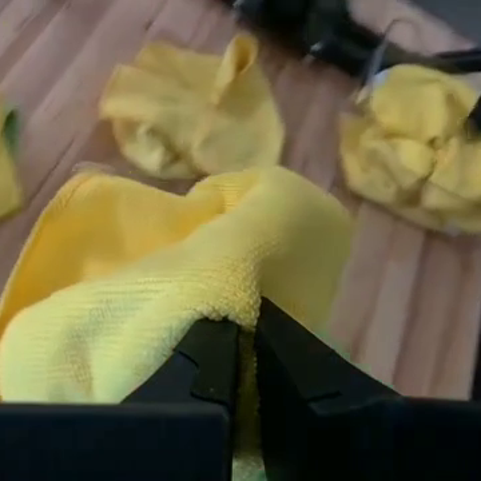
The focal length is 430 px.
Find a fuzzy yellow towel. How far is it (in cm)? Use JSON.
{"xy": [442, 173], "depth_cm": 44.9}
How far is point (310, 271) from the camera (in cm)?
11.9
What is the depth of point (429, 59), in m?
0.507
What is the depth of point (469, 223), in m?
0.498
